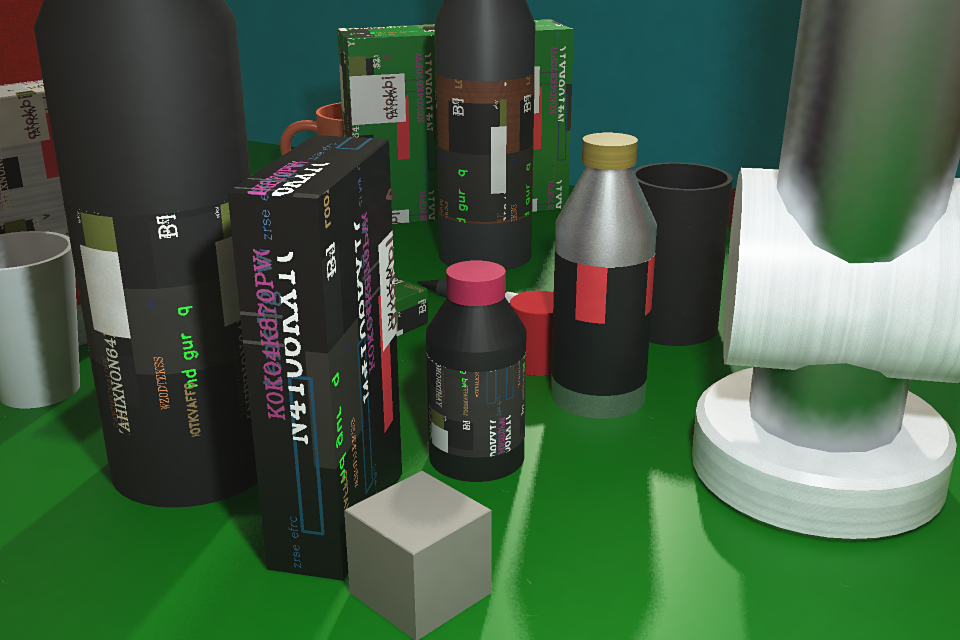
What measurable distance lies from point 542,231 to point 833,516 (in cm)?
47.1

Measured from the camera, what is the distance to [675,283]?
2.251 feet

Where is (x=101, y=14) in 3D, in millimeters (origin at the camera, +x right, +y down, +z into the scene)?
(-158, -127, 438)

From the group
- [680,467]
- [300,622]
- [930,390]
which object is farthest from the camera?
[930,390]

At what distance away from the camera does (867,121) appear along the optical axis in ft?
1.40

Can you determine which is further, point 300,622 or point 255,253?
point 300,622

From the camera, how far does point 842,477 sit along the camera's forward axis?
1.609 ft

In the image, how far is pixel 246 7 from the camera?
1.44 m

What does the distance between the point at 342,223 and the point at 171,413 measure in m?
0.15

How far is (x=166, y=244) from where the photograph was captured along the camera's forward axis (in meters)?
0.48

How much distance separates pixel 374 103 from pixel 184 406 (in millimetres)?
446

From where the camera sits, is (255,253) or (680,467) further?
(680,467)

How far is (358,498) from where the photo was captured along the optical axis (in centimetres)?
48.7

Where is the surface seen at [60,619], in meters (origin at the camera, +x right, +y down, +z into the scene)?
(-0.181, 0.129, 0.454)

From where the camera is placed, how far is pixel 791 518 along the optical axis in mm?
502

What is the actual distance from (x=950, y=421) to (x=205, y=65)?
0.45 m

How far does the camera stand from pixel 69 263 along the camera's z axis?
613 mm
